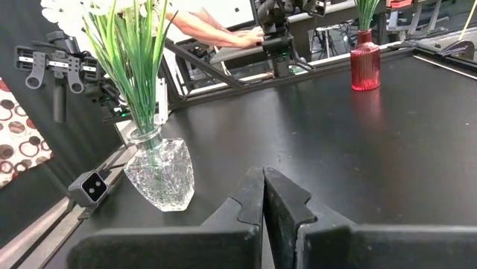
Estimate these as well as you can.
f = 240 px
Prompt: wondering how long the red vase at x=365, y=53 is
Use mm.
Response: 123

Prompt: Please work out how wide the small vase at x=158, y=168 is. Use mm.
Response: 87

Prompt: Distance of the small vase at x=158, y=168 from the lens, in mm?
Response: 305

Prompt: What depth does the camera see the red vase at x=365, y=53 at, in mm?
Response: 509

